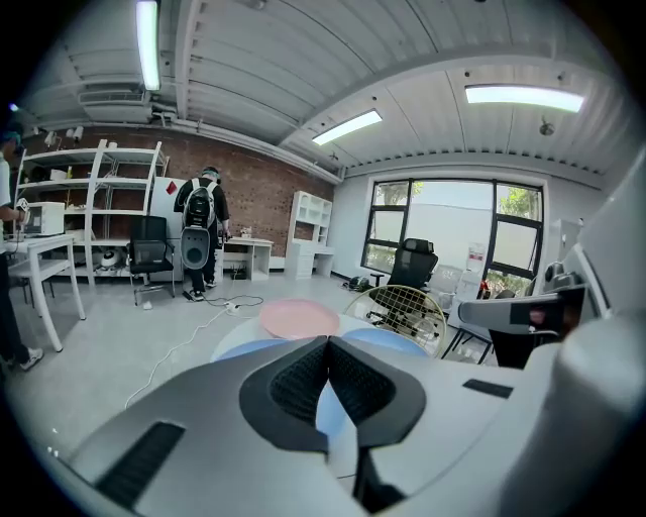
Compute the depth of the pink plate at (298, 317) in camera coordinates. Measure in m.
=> 0.49 m
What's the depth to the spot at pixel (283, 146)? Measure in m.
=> 2.80 m
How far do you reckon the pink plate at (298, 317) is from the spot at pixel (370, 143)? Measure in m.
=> 3.18 m
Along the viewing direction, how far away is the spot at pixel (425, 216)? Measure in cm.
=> 263 cm
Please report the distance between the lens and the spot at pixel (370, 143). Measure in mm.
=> 2379 mm
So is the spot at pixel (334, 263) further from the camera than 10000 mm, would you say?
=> No
